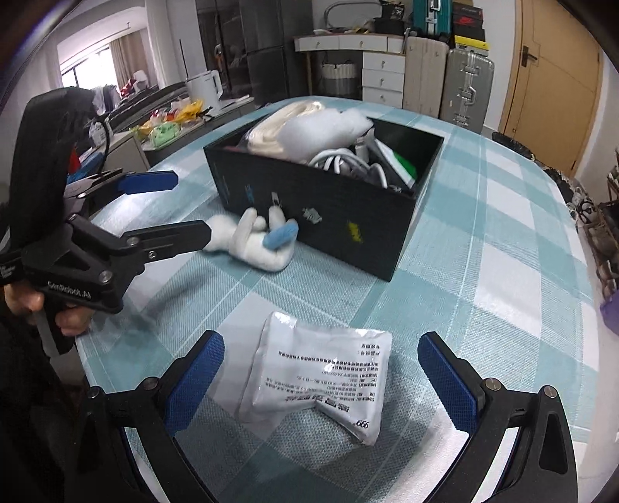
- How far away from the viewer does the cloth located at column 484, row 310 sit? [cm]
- Depth: 15 cm.
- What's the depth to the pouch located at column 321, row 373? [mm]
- Maybe 124 mm.
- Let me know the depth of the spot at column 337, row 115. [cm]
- That's 14 cm.
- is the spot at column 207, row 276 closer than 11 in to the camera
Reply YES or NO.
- YES
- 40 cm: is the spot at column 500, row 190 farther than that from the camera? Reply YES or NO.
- NO
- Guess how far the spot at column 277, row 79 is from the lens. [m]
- It's 1.72 m away.
